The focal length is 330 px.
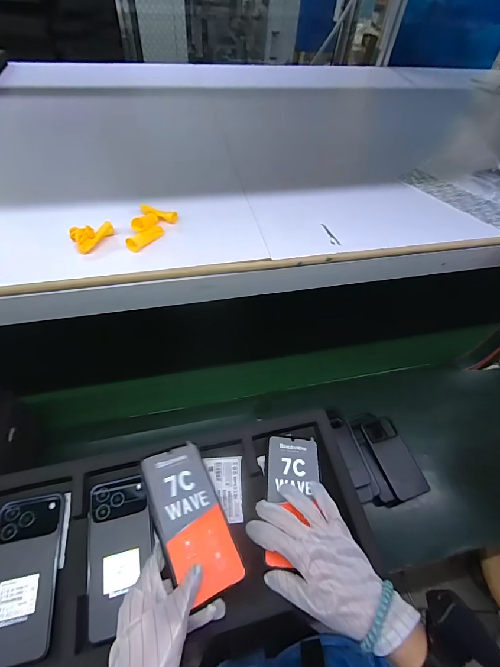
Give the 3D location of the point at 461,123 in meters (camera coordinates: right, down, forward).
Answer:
(0.612, -0.605, 0.952)

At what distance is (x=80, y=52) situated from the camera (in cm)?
163.8

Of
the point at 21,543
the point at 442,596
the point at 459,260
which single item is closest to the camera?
the point at 442,596

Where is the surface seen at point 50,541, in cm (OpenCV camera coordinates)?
(-24.4, 25.5, 40.4)

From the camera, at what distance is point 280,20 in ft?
5.50

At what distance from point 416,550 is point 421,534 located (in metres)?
0.03

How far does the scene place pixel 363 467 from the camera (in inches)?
26.14

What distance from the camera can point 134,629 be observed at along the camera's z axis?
285 millimetres

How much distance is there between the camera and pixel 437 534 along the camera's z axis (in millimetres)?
647

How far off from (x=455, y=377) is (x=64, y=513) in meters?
1.08

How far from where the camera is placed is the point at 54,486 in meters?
0.44

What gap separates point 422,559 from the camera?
641 millimetres

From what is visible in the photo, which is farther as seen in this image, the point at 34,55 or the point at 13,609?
the point at 34,55

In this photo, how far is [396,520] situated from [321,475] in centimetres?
34.7

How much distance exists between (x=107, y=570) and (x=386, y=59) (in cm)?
151.5

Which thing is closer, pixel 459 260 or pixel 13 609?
pixel 13 609

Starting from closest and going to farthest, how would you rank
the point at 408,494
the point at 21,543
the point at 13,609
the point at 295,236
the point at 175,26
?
the point at 13,609, the point at 21,543, the point at 408,494, the point at 295,236, the point at 175,26

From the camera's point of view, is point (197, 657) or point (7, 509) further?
point (197, 657)

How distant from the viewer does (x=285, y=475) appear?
0.45 meters

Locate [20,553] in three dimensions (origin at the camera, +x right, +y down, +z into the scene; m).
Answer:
(-0.276, 0.265, 0.397)

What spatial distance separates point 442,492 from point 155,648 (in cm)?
64.8

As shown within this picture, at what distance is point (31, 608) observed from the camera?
369 millimetres

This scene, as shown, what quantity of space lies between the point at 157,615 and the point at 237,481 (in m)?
0.19
